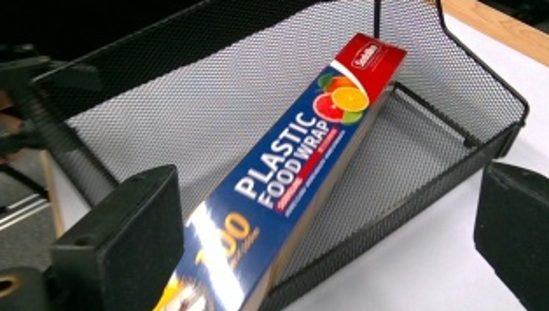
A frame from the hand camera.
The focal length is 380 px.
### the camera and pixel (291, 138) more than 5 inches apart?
Yes.

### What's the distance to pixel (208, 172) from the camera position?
Approx. 15.2 inches.

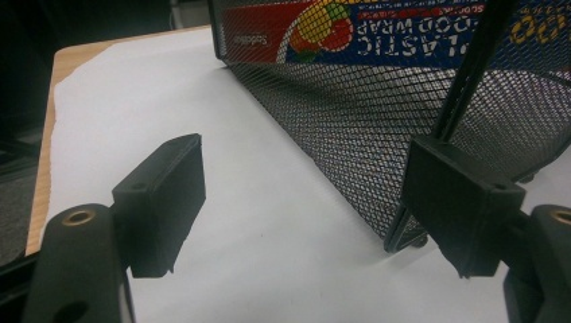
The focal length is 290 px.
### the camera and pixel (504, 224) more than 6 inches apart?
No.

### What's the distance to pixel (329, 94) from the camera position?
Approx. 7.5 inches.

